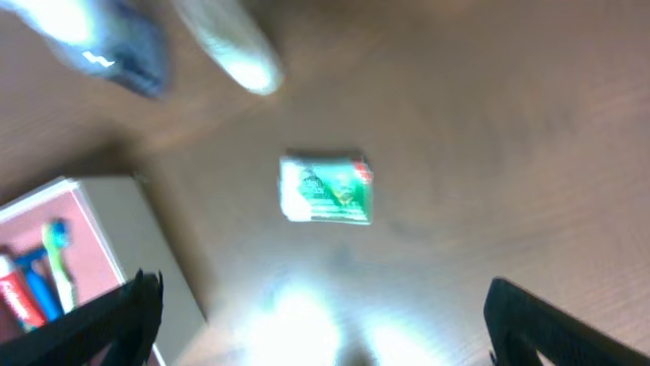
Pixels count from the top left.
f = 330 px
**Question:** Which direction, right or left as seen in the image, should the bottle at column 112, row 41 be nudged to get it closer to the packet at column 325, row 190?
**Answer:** Right

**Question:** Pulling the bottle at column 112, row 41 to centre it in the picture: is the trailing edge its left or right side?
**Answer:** Left

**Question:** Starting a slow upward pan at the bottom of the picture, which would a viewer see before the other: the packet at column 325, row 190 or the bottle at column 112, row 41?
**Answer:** The packet

